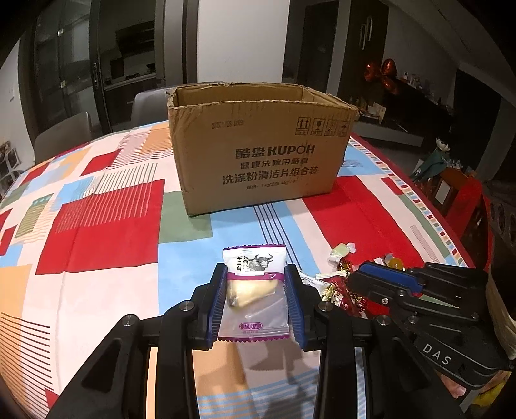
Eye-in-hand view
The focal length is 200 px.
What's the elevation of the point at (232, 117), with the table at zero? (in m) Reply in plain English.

It's 0.133 m up.

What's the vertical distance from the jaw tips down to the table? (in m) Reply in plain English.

I'd estimate 0.076 m.

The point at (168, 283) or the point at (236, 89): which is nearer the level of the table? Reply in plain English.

The point at (168, 283) is lower.

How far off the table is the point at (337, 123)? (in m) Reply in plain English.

It's 0.127 m up.

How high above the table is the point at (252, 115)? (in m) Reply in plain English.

Its height is 0.134 m.

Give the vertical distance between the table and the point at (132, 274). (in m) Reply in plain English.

It's 0.000 m up.

